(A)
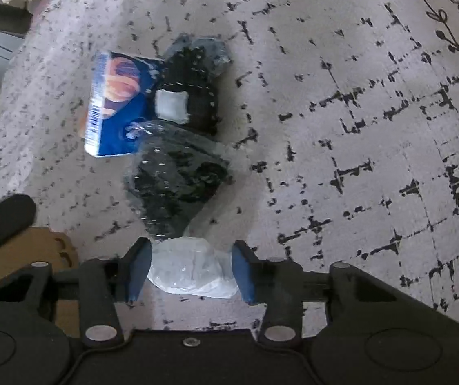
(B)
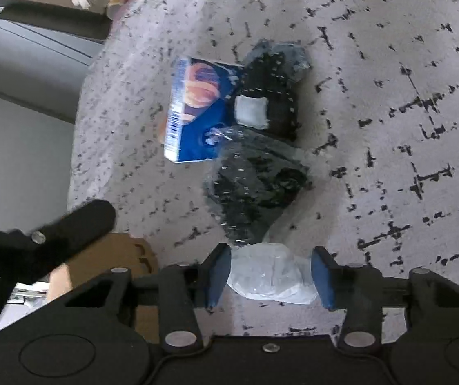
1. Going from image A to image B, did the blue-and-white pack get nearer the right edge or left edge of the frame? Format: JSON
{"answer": "right edge"}
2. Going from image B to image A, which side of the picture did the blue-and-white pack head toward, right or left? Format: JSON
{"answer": "left"}
